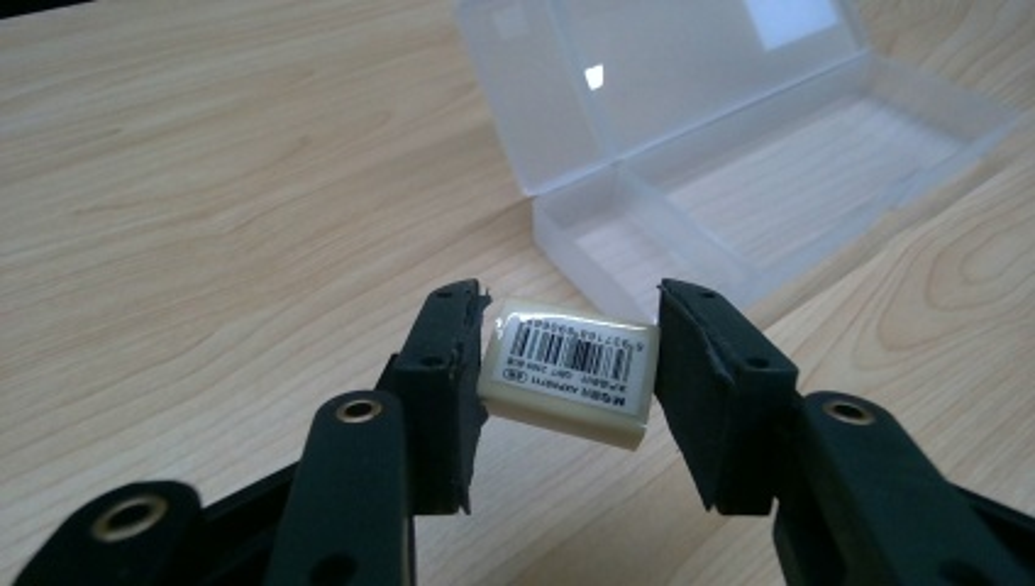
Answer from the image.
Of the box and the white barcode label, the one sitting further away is the box.
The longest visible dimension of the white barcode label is 23 mm.
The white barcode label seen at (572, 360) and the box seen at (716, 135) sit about 187 mm from each other.
